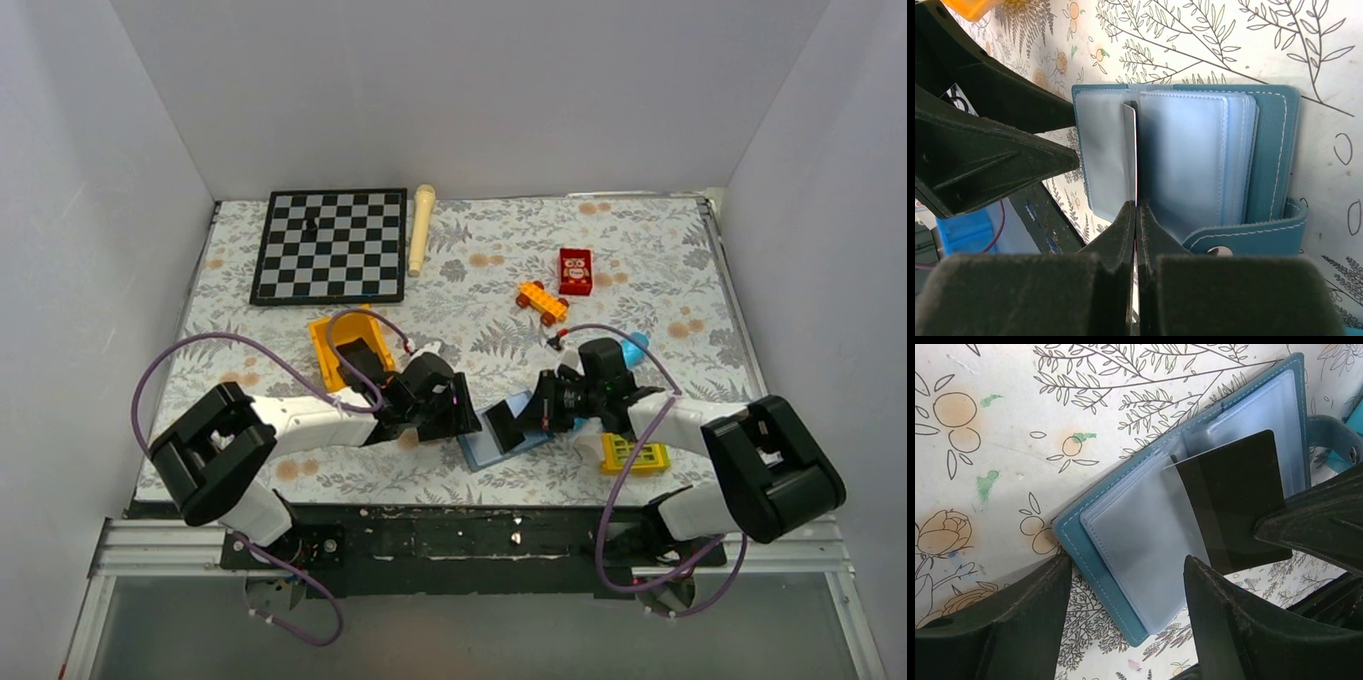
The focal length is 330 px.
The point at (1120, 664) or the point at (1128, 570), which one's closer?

The point at (1128, 570)

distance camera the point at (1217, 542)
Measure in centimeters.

18.4cm

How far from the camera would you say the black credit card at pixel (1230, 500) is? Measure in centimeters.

16.8cm

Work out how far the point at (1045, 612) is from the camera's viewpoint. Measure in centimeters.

10.3cm

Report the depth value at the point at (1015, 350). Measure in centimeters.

11.0cm

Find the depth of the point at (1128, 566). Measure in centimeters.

16.0cm

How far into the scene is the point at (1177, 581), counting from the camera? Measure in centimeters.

18.3cm

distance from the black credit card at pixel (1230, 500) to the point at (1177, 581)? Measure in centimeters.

5.4cm

